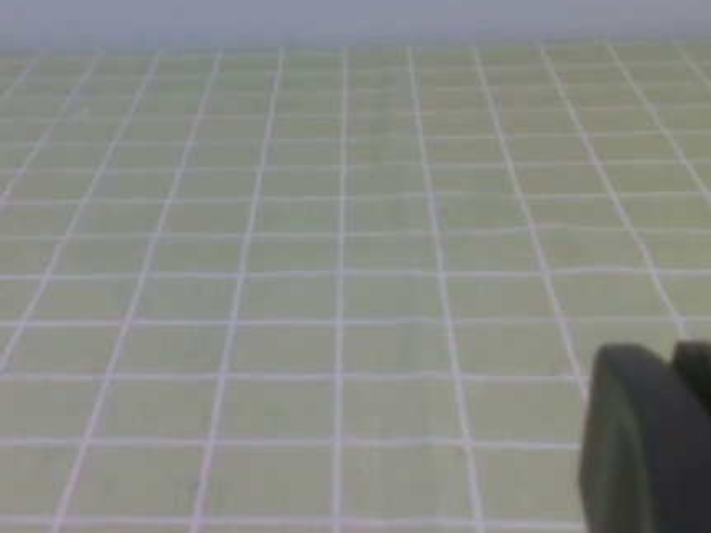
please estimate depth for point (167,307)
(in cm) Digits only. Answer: 46.9
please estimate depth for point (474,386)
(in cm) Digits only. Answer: 41.5
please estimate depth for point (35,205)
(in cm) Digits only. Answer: 56.3
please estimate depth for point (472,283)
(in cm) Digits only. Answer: 48.2
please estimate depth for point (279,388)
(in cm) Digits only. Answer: 41.6
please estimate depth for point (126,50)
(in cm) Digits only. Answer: 78.9
